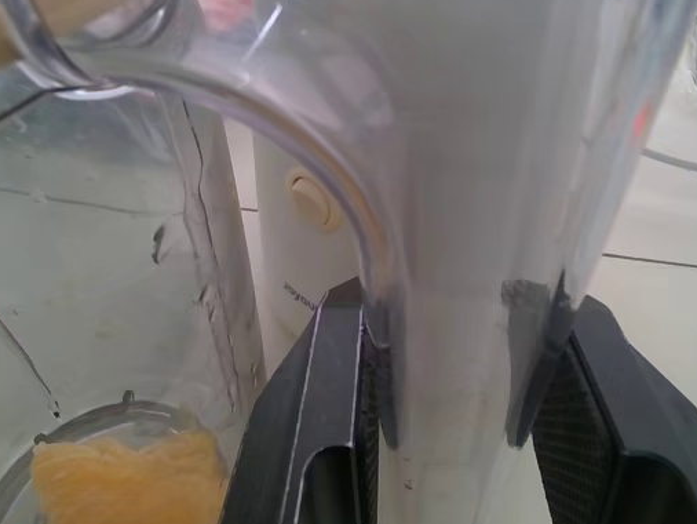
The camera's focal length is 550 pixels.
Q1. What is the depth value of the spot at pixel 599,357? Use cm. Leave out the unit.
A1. 6.7

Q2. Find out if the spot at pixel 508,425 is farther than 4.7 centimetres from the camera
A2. yes

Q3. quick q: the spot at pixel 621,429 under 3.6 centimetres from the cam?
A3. no

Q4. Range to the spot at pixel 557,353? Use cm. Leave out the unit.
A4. 7.2

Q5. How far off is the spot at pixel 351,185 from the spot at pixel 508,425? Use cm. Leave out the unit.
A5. 4.2

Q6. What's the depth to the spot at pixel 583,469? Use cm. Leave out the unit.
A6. 6.4

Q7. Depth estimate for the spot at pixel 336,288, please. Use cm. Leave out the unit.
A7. 7.7

